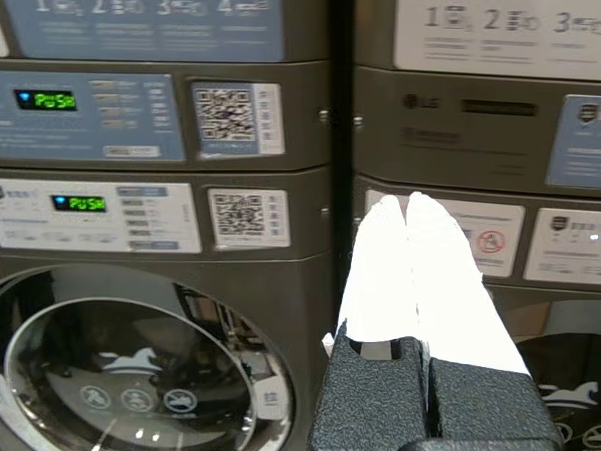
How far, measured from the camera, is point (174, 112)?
583 mm

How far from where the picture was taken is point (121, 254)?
0.700m

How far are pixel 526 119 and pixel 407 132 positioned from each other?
127 millimetres

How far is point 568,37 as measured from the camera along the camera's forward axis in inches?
17.32

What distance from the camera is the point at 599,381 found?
67.4 centimetres

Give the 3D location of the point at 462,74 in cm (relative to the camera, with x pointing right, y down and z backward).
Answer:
(16.9, -15.8, -48.7)

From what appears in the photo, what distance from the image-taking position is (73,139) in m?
0.615

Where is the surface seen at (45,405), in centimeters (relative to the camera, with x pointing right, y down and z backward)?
(-44.3, 31.6, -91.1)

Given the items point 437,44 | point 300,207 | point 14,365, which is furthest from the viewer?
point 14,365

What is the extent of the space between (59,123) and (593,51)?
59.0cm

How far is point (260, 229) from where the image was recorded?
661mm

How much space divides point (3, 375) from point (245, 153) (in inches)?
23.88

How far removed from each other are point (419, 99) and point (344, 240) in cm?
25.4

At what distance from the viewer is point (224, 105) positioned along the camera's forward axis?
576mm

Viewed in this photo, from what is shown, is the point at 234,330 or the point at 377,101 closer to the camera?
the point at 377,101

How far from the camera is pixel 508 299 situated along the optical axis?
2.011 ft

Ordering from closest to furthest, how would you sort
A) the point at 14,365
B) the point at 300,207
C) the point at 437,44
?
the point at 437,44 < the point at 300,207 < the point at 14,365

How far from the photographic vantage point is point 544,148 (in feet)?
1.640

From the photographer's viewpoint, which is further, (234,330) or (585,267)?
(234,330)

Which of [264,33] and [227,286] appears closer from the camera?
[264,33]

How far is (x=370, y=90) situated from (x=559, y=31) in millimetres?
199

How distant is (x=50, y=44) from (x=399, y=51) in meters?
0.375

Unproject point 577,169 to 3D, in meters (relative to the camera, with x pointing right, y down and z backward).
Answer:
(0.308, -0.063, -0.502)
